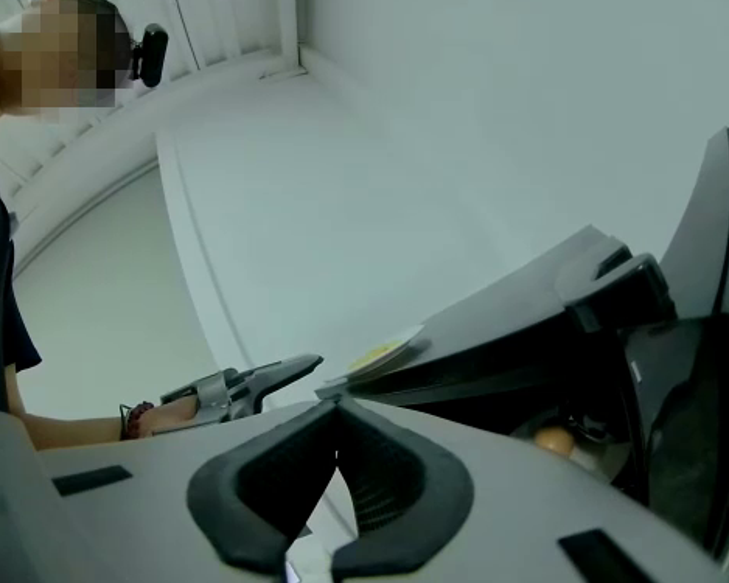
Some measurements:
Compare the depth of the surface at 456,350 and the surface at 182,363. Which is farther?

the surface at 182,363

Depth to the surface at 209,412, please.

17 cm

how far away is the surface at 344,205 from the camera in this shot

92 cm

Could you estimate how far the surface at 218,285 is from the camera?

76 cm

What's the z-distance of the surface at 411,277 from the camera?

87 cm

